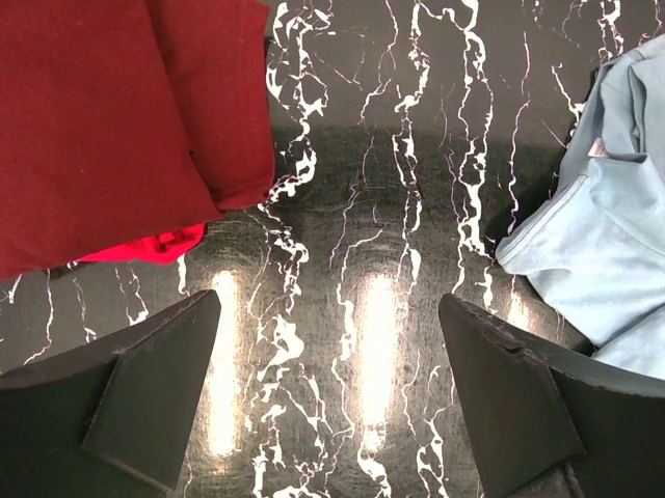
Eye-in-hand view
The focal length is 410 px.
fingertip plane to the maroon t-shirt at column 104, row 114 ... 138 mm
lateral correction for the maroon t-shirt at column 104, row 114 ... Left: 138 mm
the bright red t-shirt at column 145, row 247 left/right of gripper ... Left
